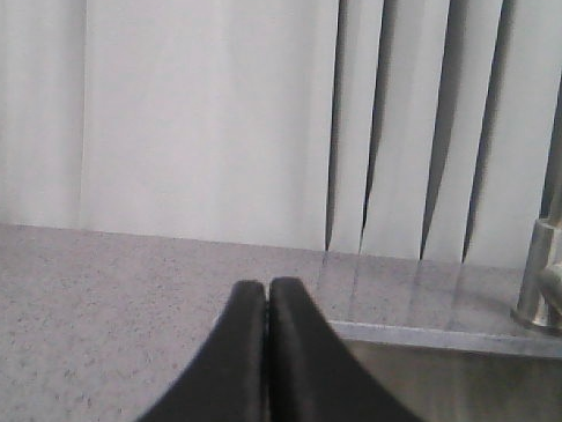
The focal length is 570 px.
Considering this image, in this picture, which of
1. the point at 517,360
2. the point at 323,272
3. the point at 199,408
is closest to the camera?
the point at 199,408

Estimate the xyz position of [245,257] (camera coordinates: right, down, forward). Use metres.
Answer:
(-0.036, 0.047, 0.588)

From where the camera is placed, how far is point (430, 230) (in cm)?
64.9

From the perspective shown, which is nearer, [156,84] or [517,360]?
[517,360]

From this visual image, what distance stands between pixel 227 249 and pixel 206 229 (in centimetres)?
4.3

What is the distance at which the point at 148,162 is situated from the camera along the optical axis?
60.4cm

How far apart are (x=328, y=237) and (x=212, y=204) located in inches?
5.32

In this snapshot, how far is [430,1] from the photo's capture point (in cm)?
57.7

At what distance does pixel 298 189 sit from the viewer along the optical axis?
24.73 inches

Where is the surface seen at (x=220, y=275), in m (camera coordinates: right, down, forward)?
(-0.057, 0.061, 0.537)

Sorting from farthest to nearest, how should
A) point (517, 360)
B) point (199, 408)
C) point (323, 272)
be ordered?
point (323, 272), point (517, 360), point (199, 408)

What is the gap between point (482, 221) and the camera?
65.6 centimetres

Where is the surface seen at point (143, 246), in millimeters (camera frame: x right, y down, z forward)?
(-140, 37, 578)

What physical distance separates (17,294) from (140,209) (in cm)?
18.9

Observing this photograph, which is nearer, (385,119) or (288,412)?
(288,412)

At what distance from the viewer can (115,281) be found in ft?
1.623

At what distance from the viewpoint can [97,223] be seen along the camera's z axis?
61.0 centimetres

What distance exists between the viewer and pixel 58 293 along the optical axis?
45.9cm

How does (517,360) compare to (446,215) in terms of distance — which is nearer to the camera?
(517,360)

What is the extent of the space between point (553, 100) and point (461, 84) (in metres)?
0.099

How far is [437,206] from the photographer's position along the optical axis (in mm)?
641

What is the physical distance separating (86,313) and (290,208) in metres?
0.269

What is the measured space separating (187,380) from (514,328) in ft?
1.651
